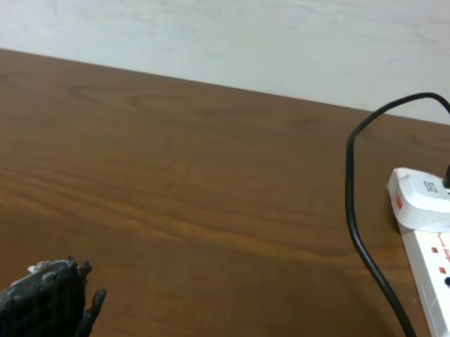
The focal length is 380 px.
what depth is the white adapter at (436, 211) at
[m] 0.326 m
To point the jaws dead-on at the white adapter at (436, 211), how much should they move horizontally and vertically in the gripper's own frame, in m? 0.151 m right, 0.108 m down
